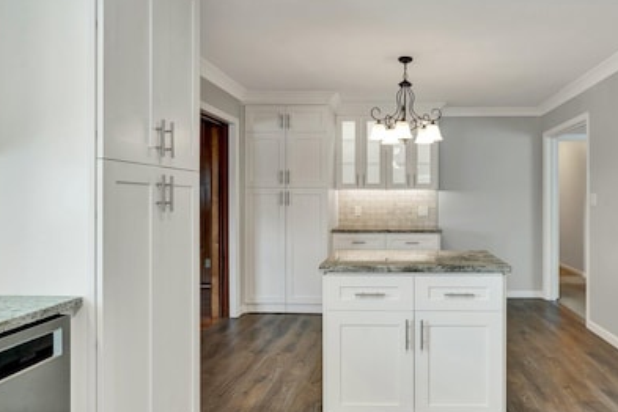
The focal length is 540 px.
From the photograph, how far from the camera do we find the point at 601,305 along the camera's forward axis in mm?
4396

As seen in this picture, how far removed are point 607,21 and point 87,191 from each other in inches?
123

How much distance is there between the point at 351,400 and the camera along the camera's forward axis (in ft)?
9.16

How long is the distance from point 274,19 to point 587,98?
3049 millimetres

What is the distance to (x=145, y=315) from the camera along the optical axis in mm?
2210

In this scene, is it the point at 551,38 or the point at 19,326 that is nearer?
the point at 19,326

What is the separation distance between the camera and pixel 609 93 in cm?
417

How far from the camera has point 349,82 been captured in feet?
16.9

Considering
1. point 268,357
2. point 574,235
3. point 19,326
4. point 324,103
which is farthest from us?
point 574,235

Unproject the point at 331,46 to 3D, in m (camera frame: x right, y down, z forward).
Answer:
(0.17, -1.18, 3.97)

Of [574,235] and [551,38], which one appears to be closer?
[551,38]

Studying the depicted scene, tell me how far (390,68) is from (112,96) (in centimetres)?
304

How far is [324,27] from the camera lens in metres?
3.55

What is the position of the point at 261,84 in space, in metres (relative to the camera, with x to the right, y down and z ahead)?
(-0.44, -1.20, 5.40)

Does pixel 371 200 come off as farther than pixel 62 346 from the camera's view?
Yes

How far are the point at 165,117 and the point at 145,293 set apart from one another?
2.41 ft

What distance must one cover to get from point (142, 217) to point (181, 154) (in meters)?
0.46

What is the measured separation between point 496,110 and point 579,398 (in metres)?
3.95

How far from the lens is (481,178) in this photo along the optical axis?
20.7ft

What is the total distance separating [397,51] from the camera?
402 centimetres

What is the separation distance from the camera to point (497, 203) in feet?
20.6

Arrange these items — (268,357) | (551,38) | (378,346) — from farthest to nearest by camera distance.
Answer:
(268,357), (551,38), (378,346)

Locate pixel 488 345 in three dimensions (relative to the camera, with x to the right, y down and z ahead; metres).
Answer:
(0.92, 0.71, 2.65)
